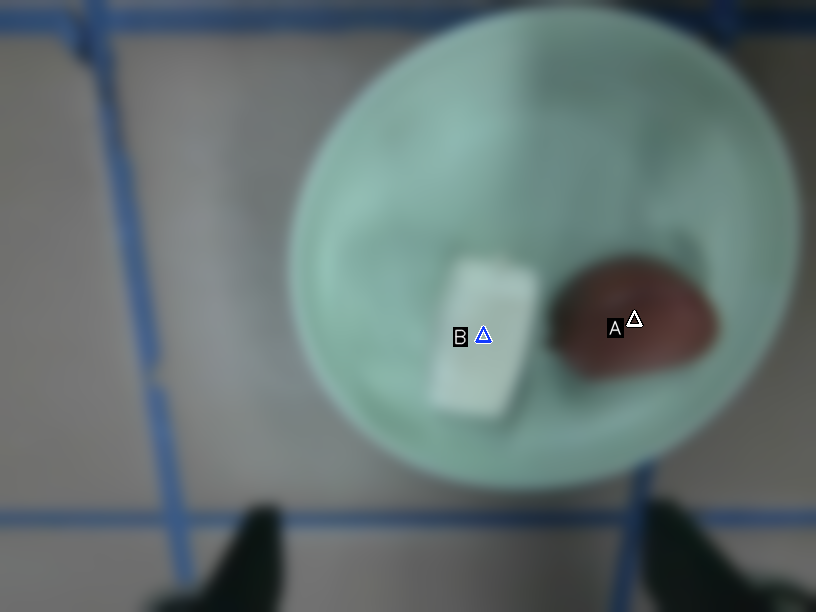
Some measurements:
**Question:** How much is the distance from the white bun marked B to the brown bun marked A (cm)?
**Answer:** 5.9

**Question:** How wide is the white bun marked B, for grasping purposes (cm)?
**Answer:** 3.8

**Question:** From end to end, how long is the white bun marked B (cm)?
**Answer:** 6.3

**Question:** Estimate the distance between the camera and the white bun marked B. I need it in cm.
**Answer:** 22.2

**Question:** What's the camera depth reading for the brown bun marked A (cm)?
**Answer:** 22.7

